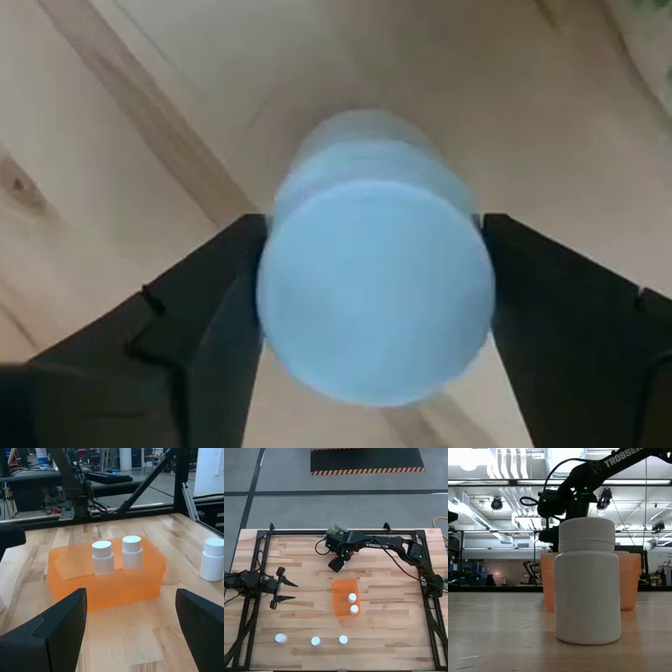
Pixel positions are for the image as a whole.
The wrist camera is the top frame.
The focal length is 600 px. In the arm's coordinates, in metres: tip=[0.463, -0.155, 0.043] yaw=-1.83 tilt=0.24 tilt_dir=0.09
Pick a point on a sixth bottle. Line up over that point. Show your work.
Sixth bottle: at (375, 275)
Going straight down, the gripper lands at: (385, 248)
Gap right in the image: about -0.002 m
Gap up in the image: about 0.000 m
Image right, in the arm's axes = (cos(yaw), sin(yaw)) = (cos(-1.83), sin(-1.83)) = (-0.256, -0.967)
Image up, in the arm's axes = (-sin(yaw), cos(yaw)) = (0.967, -0.256)
Move = gap right * image right + gap up * image up = -0.002 * (-0.256, -0.967) + 0.000 * (0.967, -0.256) = (0.001, 0.002) m
Target = tip + move = (0.463, -0.155) + (0.001, 0.002) = (0.464, -0.153) m
Distance to move = sqrt(0.001^2 + 0.002^2) = 0.002 m
Already lined up (within 0.02 m)? 0.002 < 0.02, so yes
